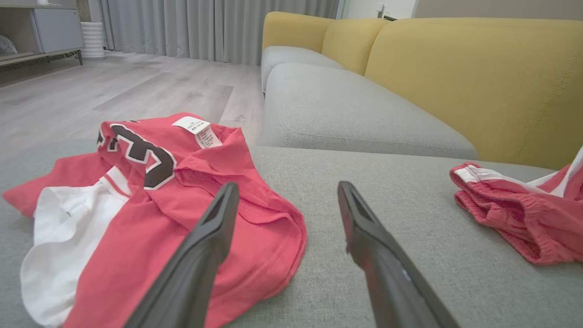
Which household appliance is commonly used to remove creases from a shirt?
An iron.
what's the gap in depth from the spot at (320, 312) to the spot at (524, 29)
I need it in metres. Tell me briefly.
By about 0.50 metres.
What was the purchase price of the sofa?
The photo cannot show that.
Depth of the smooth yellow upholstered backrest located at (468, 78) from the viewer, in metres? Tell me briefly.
I'd estimate 0.79 metres.
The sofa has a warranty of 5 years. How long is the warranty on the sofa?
The warranty on the sofa is 5 years.
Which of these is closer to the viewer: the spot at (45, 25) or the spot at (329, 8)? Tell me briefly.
Pretty sure it's the spot at (45, 25).
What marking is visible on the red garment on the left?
It bears large dark characters outlined in white.
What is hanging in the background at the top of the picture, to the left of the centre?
A grey curtain.
